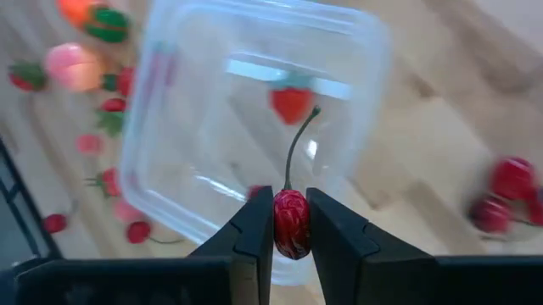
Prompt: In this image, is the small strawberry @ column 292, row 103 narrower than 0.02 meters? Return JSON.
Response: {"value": false}

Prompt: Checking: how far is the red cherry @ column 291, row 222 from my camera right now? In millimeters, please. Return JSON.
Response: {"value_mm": 90}

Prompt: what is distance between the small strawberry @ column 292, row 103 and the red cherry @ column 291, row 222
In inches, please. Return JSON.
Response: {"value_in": 5.7}

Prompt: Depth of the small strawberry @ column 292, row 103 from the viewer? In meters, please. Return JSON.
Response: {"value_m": 0.220}

